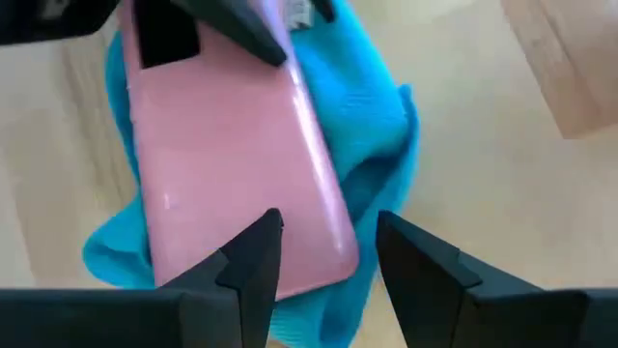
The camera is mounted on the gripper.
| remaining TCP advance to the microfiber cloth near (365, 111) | 2.8 cm |
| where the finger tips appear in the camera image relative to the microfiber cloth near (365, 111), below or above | Below |
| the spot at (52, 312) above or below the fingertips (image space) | Below |
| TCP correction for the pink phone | Left 3.7 cm and up 2.0 cm |
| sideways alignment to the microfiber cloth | Right 1.2 cm |
